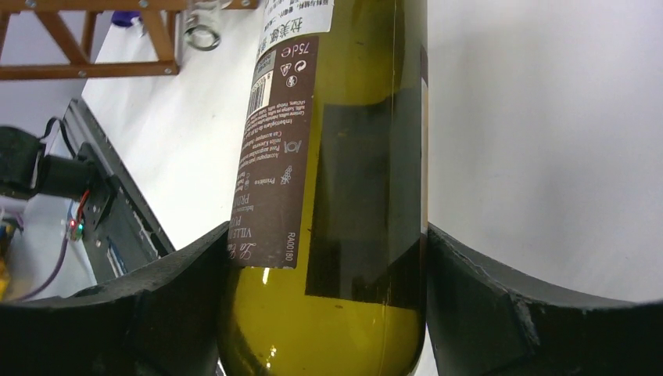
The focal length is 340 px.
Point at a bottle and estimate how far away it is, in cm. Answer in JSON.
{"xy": [323, 309], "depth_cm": 9.2}
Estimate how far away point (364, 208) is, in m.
0.101
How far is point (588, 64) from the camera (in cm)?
17.5
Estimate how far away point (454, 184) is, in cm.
20.3
